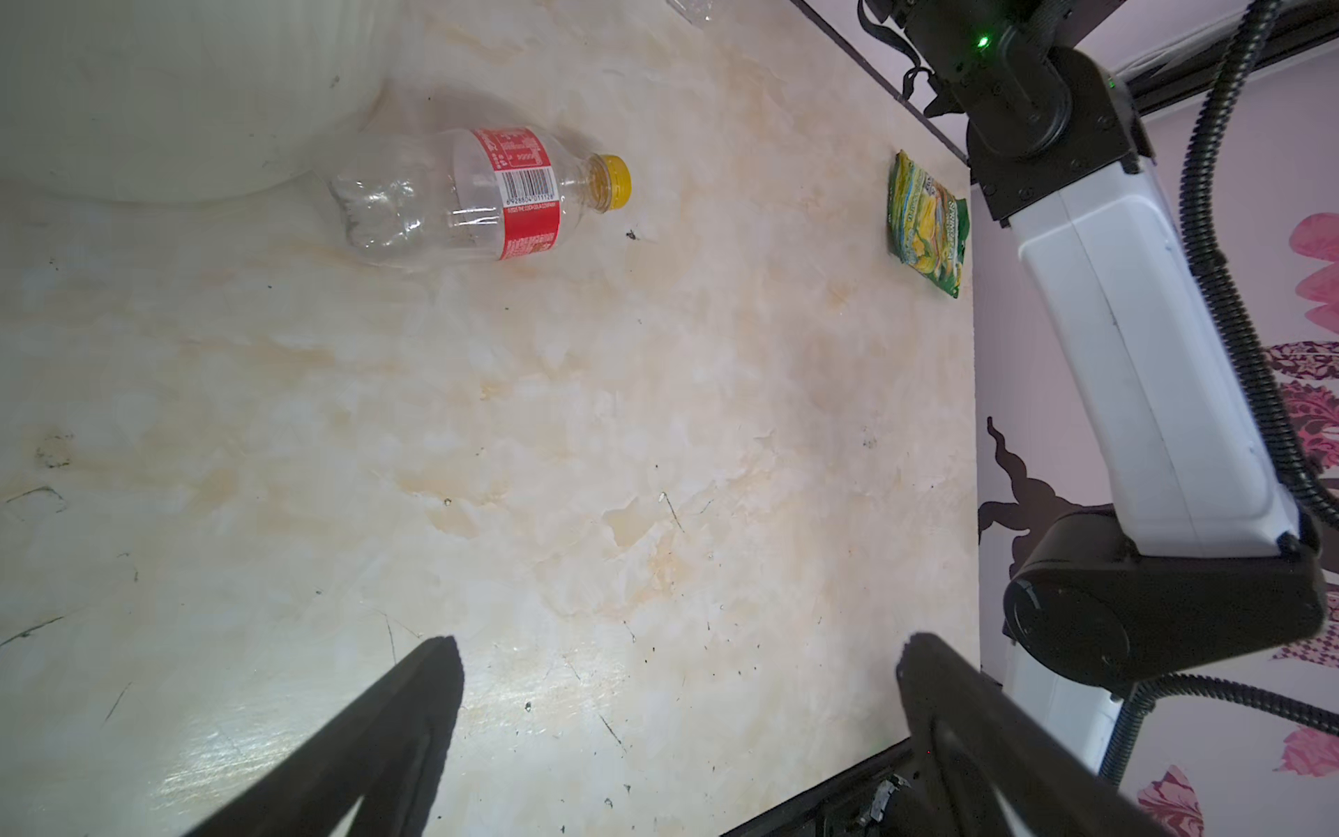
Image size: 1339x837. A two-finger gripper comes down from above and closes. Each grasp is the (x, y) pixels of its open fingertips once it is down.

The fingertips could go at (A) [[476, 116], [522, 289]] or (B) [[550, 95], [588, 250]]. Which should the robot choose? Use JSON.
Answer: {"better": "A", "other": "slips"}

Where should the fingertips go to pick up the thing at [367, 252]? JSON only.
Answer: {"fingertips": [[478, 126], [506, 281]]}

